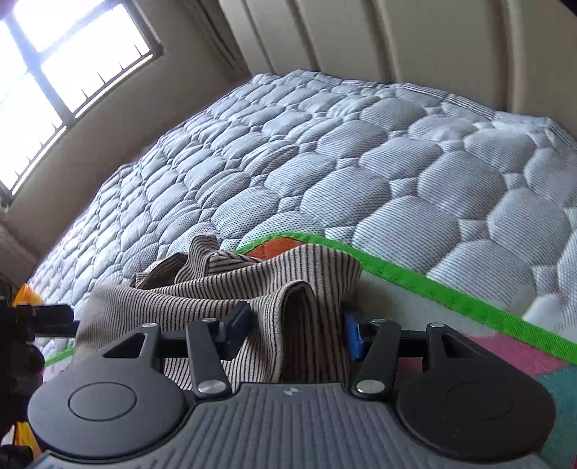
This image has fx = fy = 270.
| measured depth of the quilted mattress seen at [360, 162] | 24.7 cm |
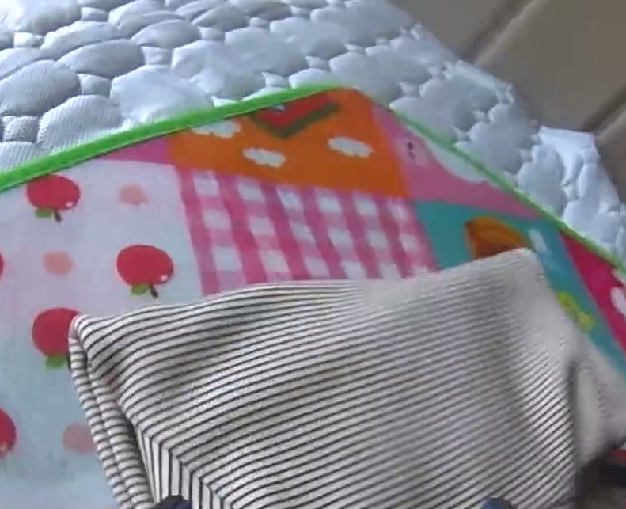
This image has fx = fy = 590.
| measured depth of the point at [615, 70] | 66.2 cm |
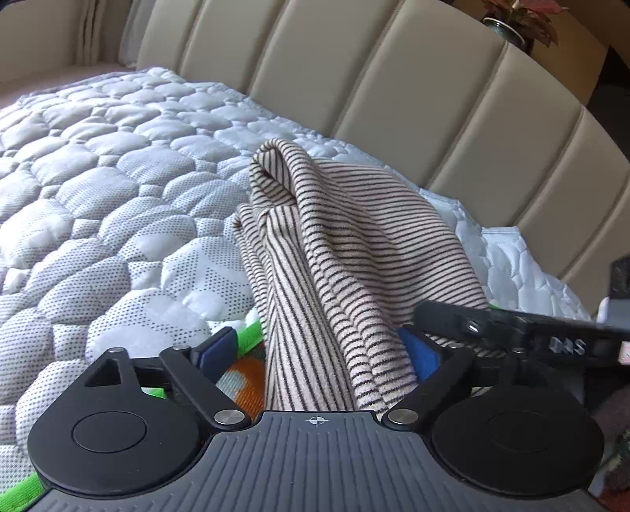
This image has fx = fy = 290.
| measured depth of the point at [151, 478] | 3.8 cm |
